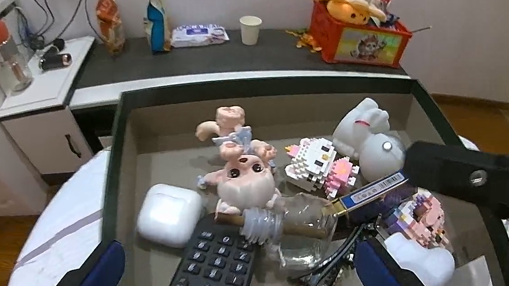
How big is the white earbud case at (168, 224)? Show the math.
Physical span ≈ 4.2 cm
Endpoints: (162, 245), (179, 187)
Span in pixels = sqrt((179 - 162)^2 + (245 - 187)^2) = 60 px
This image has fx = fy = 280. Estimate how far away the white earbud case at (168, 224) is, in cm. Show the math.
Depth = focal length * physical span / span in pixels = 280 * 4.2 / 60 = 19.6 cm
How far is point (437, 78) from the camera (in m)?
1.279
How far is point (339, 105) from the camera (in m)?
0.244
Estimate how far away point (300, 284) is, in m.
0.173
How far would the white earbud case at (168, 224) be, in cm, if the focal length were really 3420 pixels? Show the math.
Depth = focal length * physical span / span in pixels = 3420 * 4.2 / 60 = 239.4 cm
